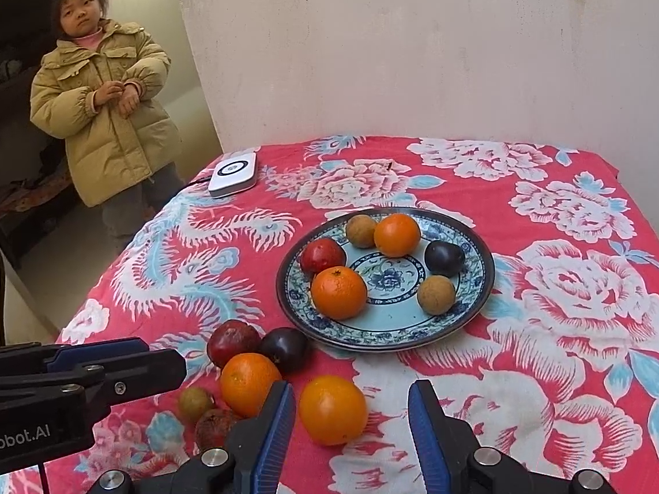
Input: From the tan jacket at column 114, row 151, is the blue-patterned plate at column 392, row 320 down or up in the frame?
Output: down
Input: To place the tan jacket at column 114, row 151 at the round brown fruit at column 437, row 292, which direction across the image would it travel, left or right?
Output: right
Input: In terms of the image's left and right, which way does the tan jacket at column 114, row 151 go to reach the blue-patterned plate at column 392, row 320?
Output: right
